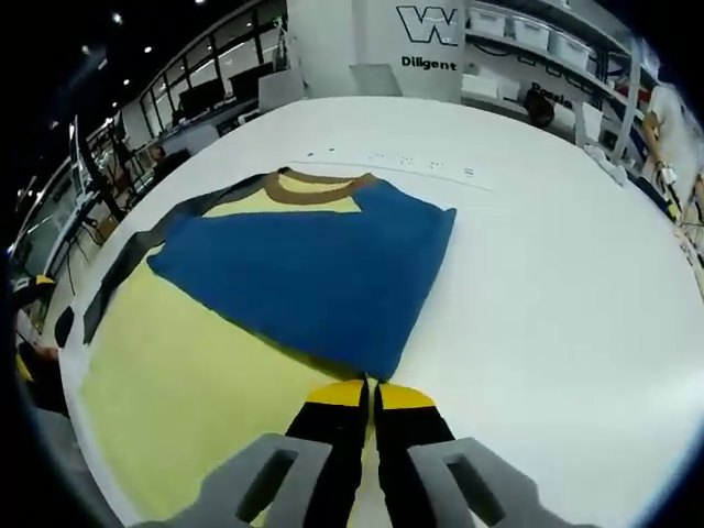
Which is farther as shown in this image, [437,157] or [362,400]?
[437,157]

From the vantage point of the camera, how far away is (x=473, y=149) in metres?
0.320

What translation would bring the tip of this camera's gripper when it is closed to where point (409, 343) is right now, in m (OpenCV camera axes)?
(0.017, -0.013, 0.010)

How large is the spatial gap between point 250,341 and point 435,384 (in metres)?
0.121

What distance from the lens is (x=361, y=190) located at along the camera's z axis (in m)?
0.227

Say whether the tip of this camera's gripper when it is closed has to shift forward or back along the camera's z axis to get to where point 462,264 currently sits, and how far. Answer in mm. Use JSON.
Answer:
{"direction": "forward", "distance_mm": 44}

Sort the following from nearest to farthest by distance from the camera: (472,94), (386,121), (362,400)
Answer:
1. (362,400)
2. (386,121)
3. (472,94)

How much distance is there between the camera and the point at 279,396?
0.384ft

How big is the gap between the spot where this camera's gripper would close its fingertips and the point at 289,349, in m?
0.060

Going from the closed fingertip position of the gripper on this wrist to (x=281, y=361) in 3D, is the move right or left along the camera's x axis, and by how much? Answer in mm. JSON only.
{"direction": "left", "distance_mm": 63}

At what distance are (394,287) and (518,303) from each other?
0.319 feet

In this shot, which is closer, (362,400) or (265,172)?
(362,400)

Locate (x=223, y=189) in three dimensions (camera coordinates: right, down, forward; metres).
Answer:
(-0.201, -0.122, 0.271)

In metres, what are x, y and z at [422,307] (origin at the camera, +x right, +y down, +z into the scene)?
(0.039, 0.022, 0.153)

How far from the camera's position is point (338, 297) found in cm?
15.1

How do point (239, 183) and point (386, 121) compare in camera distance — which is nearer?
point (239, 183)

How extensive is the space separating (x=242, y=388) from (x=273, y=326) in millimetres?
48

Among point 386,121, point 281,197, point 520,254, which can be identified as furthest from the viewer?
point 386,121

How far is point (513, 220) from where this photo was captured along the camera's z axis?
0.203 m

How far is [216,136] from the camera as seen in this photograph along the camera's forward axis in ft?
4.585

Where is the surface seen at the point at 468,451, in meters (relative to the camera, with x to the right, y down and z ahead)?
(0.030, 0.052, 0.049)

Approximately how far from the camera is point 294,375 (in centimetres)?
12.5

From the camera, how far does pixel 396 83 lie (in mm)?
1423

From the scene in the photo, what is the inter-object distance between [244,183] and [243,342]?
0.769 ft

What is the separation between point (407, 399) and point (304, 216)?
0.590 feet

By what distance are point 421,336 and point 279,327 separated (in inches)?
3.61

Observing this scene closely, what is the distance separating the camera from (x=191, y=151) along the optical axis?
1.517 metres
